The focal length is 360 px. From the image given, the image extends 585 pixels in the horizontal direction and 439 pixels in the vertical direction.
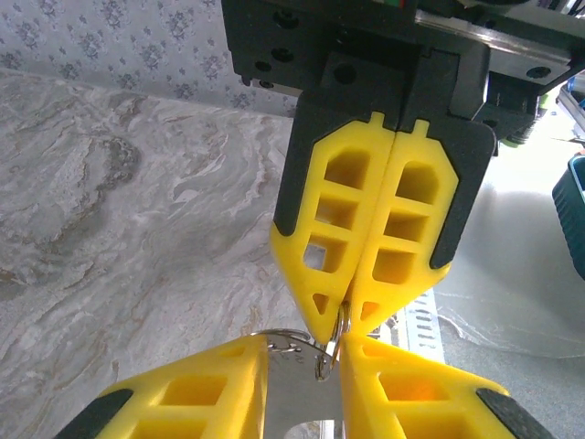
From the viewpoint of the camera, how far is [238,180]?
52.4cm

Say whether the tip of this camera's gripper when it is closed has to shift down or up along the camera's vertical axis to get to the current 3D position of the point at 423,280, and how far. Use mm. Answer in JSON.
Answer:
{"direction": "up", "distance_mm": 18}

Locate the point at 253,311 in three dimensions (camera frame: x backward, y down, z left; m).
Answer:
(-0.390, 0.099, 0.047)

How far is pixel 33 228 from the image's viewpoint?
421 mm

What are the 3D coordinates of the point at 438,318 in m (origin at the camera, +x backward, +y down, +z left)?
(-0.416, 0.115, -0.165)

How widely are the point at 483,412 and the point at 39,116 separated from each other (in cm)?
69.2

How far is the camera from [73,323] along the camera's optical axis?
0.354m

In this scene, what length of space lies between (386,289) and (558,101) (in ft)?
3.335

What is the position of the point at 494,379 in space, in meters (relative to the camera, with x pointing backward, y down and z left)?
(-0.375, 0.168, -0.208)

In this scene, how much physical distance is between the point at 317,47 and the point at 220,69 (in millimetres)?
645

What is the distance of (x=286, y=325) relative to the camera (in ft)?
1.264

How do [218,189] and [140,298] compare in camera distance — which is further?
[218,189]

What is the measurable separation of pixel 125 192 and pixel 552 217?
643 mm

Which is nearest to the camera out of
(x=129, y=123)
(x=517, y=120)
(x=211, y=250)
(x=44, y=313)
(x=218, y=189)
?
(x=517, y=120)

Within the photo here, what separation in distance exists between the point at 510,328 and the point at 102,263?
1.568 feet

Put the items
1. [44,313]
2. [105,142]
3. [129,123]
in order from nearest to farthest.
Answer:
[44,313] < [105,142] < [129,123]

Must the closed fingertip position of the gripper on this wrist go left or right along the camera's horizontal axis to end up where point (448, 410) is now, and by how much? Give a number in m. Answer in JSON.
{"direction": "right", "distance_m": 0.023}

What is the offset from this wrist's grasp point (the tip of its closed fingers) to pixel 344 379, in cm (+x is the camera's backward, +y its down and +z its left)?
(1.4, 0.0, -0.9)

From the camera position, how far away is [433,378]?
67mm

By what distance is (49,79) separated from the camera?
0.633m

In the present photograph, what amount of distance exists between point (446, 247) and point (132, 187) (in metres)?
0.473

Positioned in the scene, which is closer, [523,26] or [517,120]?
[523,26]

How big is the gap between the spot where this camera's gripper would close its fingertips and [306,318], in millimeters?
12

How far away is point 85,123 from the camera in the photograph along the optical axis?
22.13 inches

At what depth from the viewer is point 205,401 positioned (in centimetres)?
7.3

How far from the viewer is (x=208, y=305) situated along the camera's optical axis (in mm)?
387

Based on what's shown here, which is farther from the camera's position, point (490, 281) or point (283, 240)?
point (490, 281)
